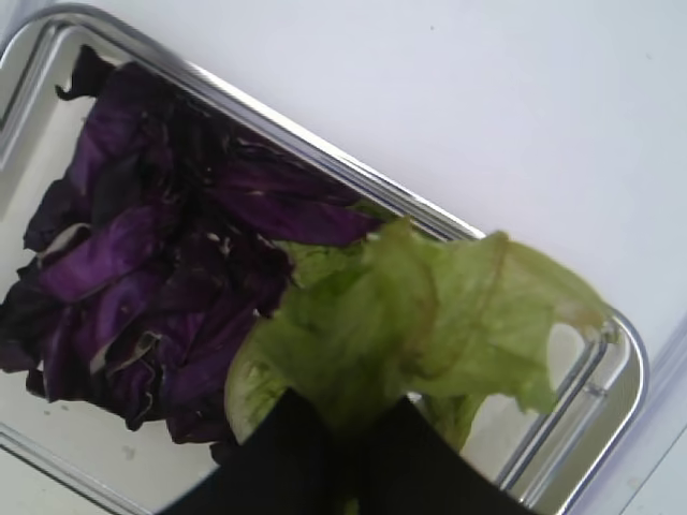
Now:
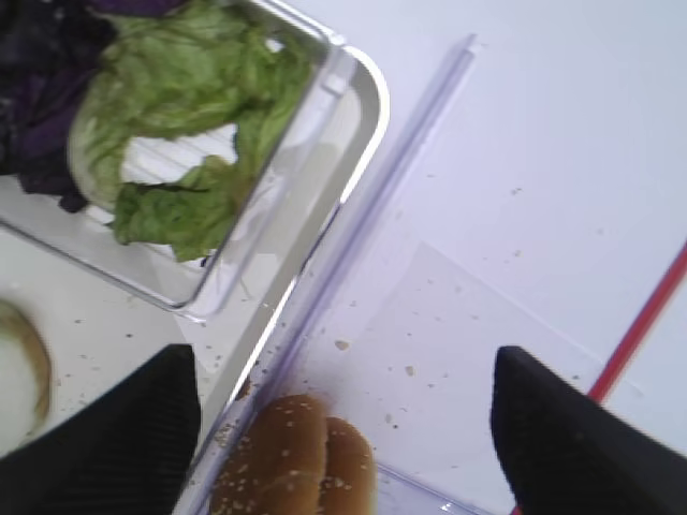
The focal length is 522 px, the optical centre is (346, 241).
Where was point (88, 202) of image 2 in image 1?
hidden
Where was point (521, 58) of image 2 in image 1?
out of view
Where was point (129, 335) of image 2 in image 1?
out of view
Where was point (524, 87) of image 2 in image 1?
out of view
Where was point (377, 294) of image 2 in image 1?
out of view
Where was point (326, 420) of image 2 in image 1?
out of view
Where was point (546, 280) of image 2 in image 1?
out of view
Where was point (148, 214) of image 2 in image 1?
hidden
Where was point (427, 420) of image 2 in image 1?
out of view
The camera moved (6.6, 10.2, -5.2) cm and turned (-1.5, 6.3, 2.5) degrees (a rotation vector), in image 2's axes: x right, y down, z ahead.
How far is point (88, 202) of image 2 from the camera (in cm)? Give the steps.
Match in image 1: hidden, so can't triangulate
Estimated depth ≈ 26.1 cm
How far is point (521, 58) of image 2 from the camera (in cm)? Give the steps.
Match in image 1: out of view, so can't triangulate
Estimated depth ≈ 27.0 cm
